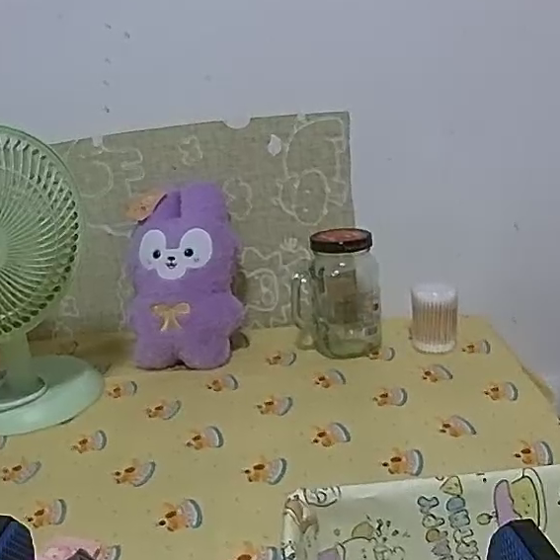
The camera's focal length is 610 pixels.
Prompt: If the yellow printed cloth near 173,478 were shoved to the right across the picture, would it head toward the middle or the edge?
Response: The middle.

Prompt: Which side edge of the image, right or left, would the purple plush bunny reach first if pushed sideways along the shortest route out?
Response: Left.

